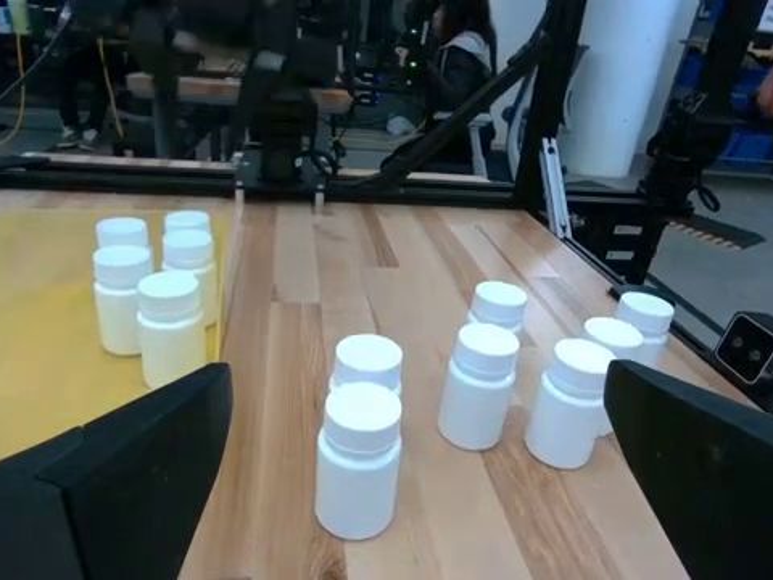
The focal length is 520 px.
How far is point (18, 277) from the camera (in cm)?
43.5
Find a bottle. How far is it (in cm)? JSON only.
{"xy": [361, 434], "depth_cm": 22.7}
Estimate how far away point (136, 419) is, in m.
0.078
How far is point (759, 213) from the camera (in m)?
3.670
